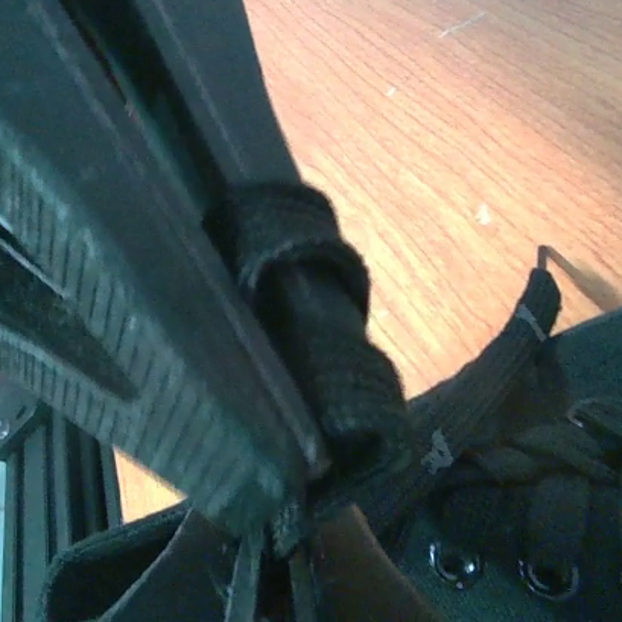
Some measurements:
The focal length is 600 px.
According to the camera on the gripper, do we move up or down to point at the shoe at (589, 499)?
down
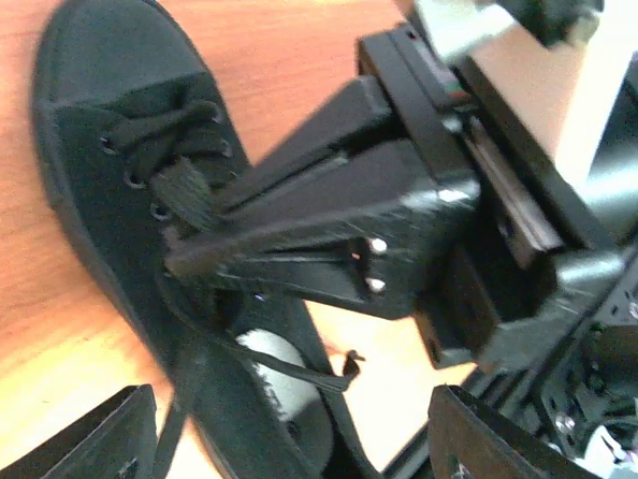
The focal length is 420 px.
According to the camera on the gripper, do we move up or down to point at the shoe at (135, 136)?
up
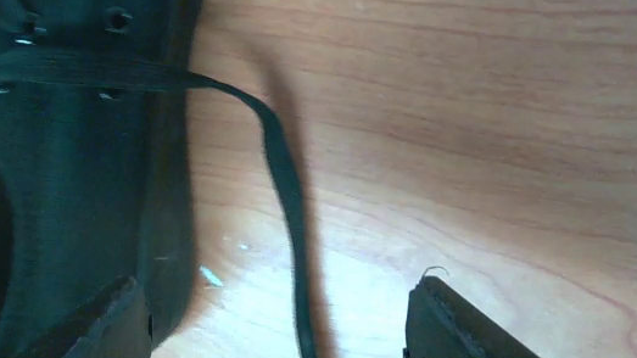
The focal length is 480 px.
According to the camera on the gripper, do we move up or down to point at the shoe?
up
